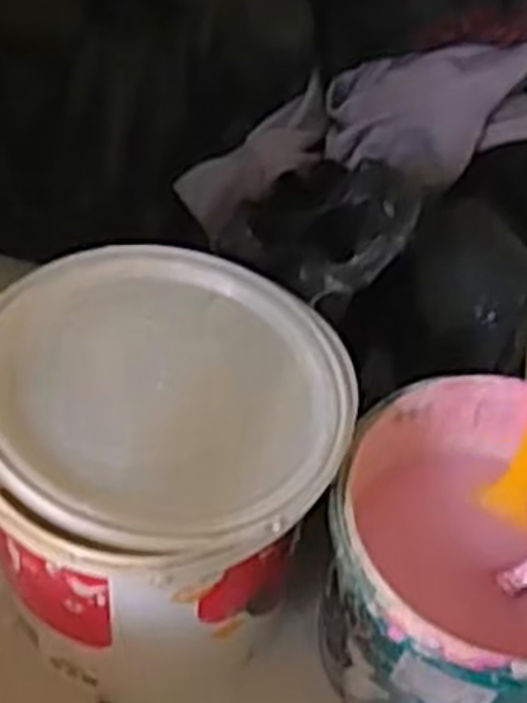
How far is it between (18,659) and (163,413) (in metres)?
0.20

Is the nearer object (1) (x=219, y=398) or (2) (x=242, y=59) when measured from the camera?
(1) (x=219, y=398)

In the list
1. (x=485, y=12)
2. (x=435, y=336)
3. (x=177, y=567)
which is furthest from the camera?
(x=485, y=12)

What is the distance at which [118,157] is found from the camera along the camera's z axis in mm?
719

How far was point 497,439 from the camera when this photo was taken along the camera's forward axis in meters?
0.58

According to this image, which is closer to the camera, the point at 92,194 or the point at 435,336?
the point at 435,336

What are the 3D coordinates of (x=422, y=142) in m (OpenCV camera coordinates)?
(0.106, -0.139, 0.709)

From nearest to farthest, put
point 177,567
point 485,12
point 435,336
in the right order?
point 177,567, point 435,336, point 485,12

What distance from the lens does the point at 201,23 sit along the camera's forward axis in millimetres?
701

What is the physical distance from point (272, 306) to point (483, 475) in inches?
6.28

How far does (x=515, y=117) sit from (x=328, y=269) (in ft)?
0.90

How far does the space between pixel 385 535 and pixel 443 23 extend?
366 mm

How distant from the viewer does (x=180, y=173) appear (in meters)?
0.73

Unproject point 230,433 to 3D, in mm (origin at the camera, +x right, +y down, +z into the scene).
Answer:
(-15, 37, 473)

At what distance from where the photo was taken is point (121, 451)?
453 millimetres

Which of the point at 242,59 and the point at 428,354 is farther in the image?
the point at 242,59

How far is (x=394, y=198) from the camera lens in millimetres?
486

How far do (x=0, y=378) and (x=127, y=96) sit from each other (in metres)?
0.31

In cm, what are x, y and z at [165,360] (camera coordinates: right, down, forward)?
(-4.6, 0.4, 49.2)

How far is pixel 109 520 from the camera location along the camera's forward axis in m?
0.43

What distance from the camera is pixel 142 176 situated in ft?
2.37

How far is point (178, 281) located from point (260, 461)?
0.355ft

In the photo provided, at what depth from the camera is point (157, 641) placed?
59.7 cm
